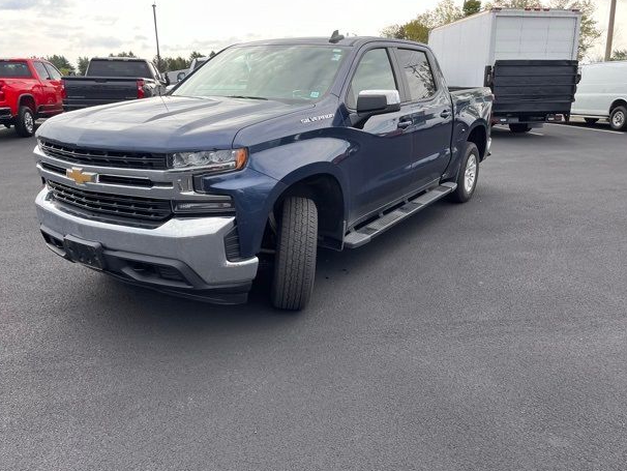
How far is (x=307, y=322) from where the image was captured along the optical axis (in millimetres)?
3718

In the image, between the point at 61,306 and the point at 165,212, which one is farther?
the point at 61,306

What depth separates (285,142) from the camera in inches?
135

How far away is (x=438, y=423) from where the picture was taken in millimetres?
2651

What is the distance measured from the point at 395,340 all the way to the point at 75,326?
2.12 meters

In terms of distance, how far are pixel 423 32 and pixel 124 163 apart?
135ft

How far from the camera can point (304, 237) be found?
358cm

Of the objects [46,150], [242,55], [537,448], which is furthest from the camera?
[242,55]

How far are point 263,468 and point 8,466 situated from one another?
1.10 meters

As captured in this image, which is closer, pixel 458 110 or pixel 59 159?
pixel 59 159

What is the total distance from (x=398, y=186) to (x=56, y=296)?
2.99m

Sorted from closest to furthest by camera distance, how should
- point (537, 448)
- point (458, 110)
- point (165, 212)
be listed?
point (537, 448), point (165, 212), point (458, 110)

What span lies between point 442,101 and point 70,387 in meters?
4.48

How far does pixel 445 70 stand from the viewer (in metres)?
17.8

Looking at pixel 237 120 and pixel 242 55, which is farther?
pixel 242 55

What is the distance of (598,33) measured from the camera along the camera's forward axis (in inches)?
1297

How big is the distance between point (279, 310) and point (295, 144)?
3.83 ft

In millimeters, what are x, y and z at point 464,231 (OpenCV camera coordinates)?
(1624, -45, 5859)

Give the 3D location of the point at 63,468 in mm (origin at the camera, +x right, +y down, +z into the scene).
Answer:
(-1078, 1004, 2357)

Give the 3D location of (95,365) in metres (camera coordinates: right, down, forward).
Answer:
(-1.26, 0.75, 3.16)

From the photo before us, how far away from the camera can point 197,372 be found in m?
3.12

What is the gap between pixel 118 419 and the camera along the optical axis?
2.69 meters

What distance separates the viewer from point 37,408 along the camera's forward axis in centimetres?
277
